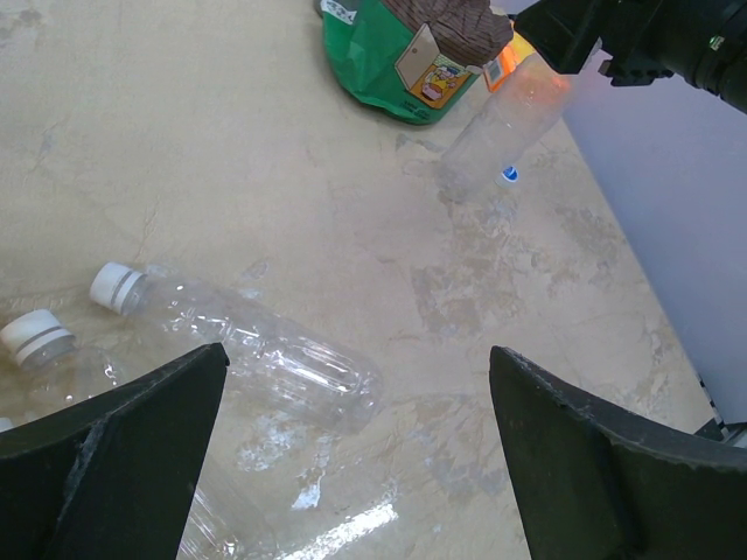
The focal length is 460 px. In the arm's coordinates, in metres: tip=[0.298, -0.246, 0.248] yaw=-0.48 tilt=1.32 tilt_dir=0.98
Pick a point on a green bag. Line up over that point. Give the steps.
Green bag: at (403, 64)
Where the gripper would land: (238, 440)
Error right in the image ≈ 0.102 m
Error up in the image ≈ 0.365 m
Image right, in the arm's axes = (cos(yaw), sin(yaw)) = (cos(-0.48), sin(-0.48)) = (0.887, -0.462)
Image up, in the arm's axes = (-sin(yaw), cos(yaw)) = (0.462, 0.887)
Move = error right · image right + error up · image up = 0.102 · (0.887, -0.462) + 0.365 · (0.462, 0.887) = (0.259, 0.277) m
New position = tip + move = (0.298, -0.246) + (0.259, 0.277) = (0.557, 0.031) m
Length of the move = √(0.259² + 0.277²) = 0.379 m
Lined up to begin with (within 0.02 m)? 0.379 ≥ 0.02, so no
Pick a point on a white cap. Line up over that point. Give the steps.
White cap: at (114, 280)
Where the gripper would land: (238, 440)
Error right in the image ≈ -0.101 m
Error up in the image ≈ 0.090 m
Image right, in the arm's axes = (cos(yaw), sin(yaw)) = (cos(-0.48), sin(-0.48)) = (0.887, -0.462)
Image up, in the arm's axes = (-sin(yaw), cos(yaw)) = (0.462, 0.887)
Move = error right · image right + error up · image up = -0.101 · (0.887, -0.462) + 0.090 · (0.462, 0.887) = (-0.048, 0.126) m
New position = tip + move = (0.298, -0.246) + (-0.048, 0.126) = (0.250, -0.120) m
Length of the move = √((-0.048)² + 0.126²) = 0.135 m
Lined up to begin with (within 0.02 m)? 0.135 ≥ 0.02, so no
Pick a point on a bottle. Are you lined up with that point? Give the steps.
Bottle: at (312, 378)
Where the gripper would land: (238, 440)
Error right in the image ≈ 0.053 m
Error up in the image ≈ 0.052 m
Image right, in the arm's axes = (cos(yaw), sin(yaw)) = (cos(-0.48), sin(-0.48)) = (0.887, -0.462)
Image up, in the arm's axes = (-sin(yaw), cos(yaw)) = (0.462, 0.887)
Move = error right · image right + error up · image up = 0.053 · (0.887, -0.462) + 0.052 · (0.462, 0.887) = (0.071, 0.022) m
New position = tip + move = (0.298, -0.246) + (0.071, 0.022) = (0.369, -0.224) m
Length of the move = √(0.071² + 0.022²) = 0.074 m
Lined up (within 0.02 m)? 0.074 ≥ 0.02, so no
